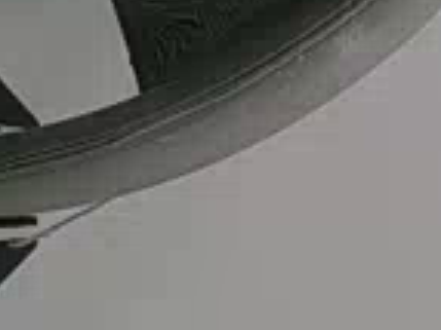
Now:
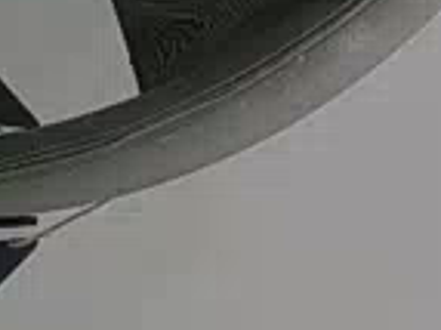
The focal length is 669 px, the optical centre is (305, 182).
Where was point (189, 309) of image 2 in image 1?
[182, 324]
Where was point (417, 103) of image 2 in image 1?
[402, 127]
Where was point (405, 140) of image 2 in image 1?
[390, 163]
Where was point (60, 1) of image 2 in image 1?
[60, 26]
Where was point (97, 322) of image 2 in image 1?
out of view
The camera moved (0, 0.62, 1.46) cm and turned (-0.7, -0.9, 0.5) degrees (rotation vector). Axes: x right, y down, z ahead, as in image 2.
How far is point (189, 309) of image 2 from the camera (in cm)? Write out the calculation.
Match in image 1: (182, 324)
Lens distortion: small
With the camera's turn undone = (182, 324) rotated by (0.7, 0.9, -0.5) degrees = (194, 316)
Shift in y = 316 - 309 = 7 px, too small to triangulate
Depth by eye ~ 33.8 cm
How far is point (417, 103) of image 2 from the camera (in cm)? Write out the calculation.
Match in image 1: (402, 127)
Lens distortion: small
With the camera's turn undone = (402, 127) rotated by (0.7, 0.9, -0.5) degrees = (412, 118)
Shift in y = 118 - 103 = 15 px
Pixels from centre = 118 - 182 = -64 px
Depth = (focal length * move down - pixels from centre * move ahead) / shift = (669 * 0.62 - (-64) * 1.46) / 15 = (414.78 - (-93.44)) / 15 = 508.22 / 15 = 33.9 cm
